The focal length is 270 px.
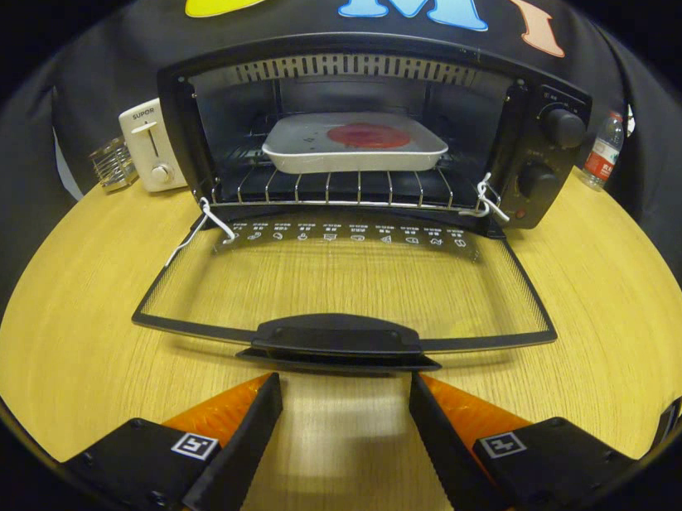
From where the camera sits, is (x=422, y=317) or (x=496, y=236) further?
(x=496, y=236)

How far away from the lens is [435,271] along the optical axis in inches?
7.14

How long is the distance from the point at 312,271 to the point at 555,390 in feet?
0.649

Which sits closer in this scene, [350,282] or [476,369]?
[476,369]

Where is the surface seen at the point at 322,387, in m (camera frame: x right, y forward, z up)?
(-0.011, 0.130, -0.083)

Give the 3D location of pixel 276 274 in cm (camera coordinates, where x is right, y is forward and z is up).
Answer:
(-4.4, 17.9, -1.5)

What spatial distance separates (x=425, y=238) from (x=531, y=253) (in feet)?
0.350

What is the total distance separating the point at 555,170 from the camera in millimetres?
157

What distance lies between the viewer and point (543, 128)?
0.131 metres

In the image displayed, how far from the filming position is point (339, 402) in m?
0.123

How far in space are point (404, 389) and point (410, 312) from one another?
0.179 ft

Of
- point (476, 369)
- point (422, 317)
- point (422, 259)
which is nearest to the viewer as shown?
point (476, 369)

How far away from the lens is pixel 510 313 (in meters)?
0.154

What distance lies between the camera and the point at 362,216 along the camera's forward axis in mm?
223

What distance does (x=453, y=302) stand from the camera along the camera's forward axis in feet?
0.530

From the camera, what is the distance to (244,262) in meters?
0.185

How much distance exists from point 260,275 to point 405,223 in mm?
126
